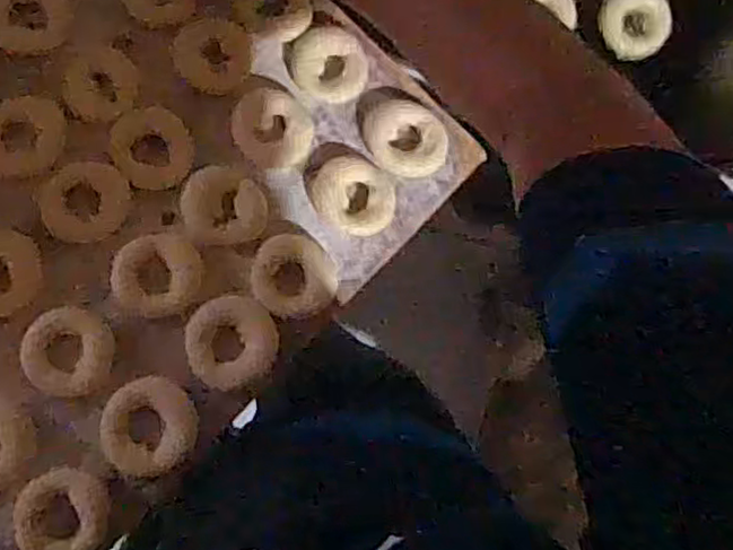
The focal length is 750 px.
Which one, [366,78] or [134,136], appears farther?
[366,78]

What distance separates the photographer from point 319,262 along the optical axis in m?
0.616

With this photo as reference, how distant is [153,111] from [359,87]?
18.1cm

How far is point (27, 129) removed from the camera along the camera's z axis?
56.7 cm

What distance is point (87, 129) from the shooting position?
0.581m

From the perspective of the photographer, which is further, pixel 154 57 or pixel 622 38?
pixel 622 38

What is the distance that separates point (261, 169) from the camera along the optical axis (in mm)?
611

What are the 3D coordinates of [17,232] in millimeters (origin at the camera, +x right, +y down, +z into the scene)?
(-277, -32, 561)

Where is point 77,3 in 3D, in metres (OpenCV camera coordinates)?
(-0.243, -0.227, 0.582)

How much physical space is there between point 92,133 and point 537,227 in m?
0.378

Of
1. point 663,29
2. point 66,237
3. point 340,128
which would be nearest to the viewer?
point 66,237

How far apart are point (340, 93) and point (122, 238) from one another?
0.225 metres

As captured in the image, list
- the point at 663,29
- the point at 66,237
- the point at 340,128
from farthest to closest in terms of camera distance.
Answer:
the point at 663,29 → the point at 340,128 → the point at 66,237

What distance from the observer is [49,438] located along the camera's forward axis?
0.559 meters

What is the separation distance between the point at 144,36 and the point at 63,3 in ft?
0.237

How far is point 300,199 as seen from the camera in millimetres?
620

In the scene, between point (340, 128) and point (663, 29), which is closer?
point (340, 128)

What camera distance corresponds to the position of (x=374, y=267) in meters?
0.641

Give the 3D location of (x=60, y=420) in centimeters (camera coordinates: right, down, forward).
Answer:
(-23.5, 11.1, 56.1)

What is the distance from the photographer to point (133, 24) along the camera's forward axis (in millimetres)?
600

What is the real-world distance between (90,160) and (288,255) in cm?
17.9

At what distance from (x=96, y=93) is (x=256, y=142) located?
140mm

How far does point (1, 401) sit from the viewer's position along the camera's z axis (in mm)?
554
